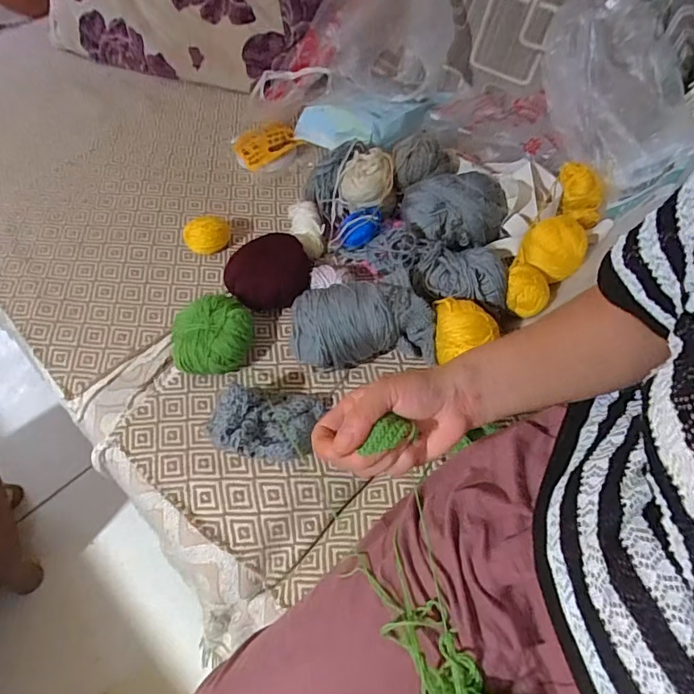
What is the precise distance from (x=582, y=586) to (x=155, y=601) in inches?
27.61

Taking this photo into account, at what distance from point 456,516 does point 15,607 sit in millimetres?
802

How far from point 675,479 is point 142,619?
80.7cm

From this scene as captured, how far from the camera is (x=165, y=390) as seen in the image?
0.57 m

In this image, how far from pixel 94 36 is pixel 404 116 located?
0.70 meters

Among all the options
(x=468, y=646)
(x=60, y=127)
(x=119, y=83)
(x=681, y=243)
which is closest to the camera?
(x=681, y=243)

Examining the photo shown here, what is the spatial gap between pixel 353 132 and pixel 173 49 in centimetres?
45.5

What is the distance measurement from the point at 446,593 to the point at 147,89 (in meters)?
1.02

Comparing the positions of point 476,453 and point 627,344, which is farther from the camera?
point 476,453

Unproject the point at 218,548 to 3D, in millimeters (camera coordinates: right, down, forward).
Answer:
(-124, 195, 484)

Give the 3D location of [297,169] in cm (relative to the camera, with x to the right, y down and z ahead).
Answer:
(-8.0, -28.6, 80.3)

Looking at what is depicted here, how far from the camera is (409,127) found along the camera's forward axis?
77.8 centimetres

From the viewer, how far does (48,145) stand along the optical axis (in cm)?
85.4

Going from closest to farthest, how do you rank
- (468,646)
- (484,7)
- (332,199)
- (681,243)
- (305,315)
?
(681,243) → (468,646) → (305,315) → (332,199) → (484,7)

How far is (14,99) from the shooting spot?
1.00m

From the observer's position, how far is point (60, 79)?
3.372 feet

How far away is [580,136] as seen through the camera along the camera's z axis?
0.65 meters

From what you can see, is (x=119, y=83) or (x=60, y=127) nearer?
(x=60, y=127)

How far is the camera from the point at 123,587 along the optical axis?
2.662 feet

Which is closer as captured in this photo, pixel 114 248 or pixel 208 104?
pixel 114 248

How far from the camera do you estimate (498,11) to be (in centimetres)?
75.9

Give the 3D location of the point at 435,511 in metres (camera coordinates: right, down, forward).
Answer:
(0.074, 0.137, 0.419)

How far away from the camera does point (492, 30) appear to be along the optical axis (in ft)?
2.51
